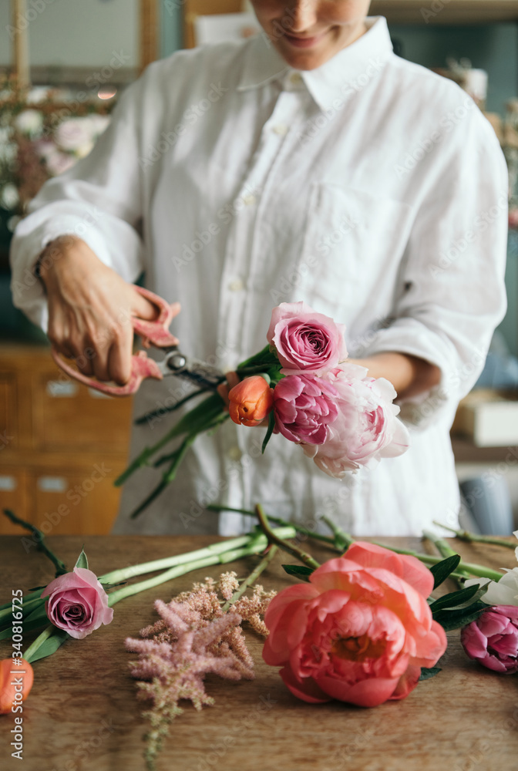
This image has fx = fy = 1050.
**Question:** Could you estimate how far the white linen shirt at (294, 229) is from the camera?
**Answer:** 138.5 centimeters.

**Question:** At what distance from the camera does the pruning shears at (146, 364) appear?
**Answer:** 123.6 centimeters.

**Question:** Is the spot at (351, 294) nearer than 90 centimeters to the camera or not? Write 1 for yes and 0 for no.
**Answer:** 0

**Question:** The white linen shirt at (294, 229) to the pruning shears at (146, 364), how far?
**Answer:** 29.4 centimeters.

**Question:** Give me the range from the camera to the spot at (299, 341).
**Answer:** 91.4 centimeters.

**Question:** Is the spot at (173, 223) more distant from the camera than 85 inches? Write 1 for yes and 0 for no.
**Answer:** 0

